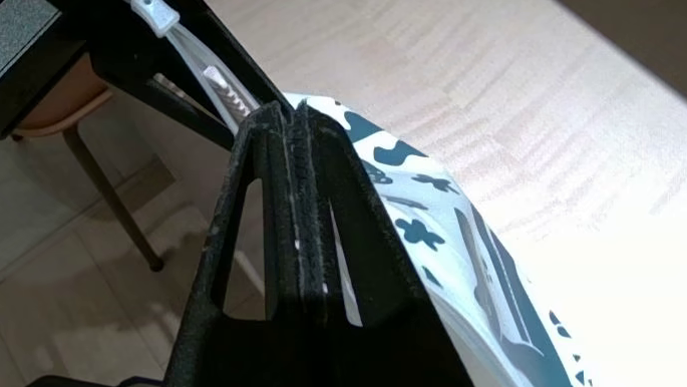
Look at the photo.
point (22, 379) depth estimate: 107 cm
point (22, 379) to point (266, 25) dist: 97 cm
true distance point (429, 20) to point (122, 74): 21 cm
point (28, 269) observed depth: 114 cm
estimated depth of point (122, 74): 19 cm
depth at point (94, 336): 109 cm
camera range to point (266, 25): 36 cm
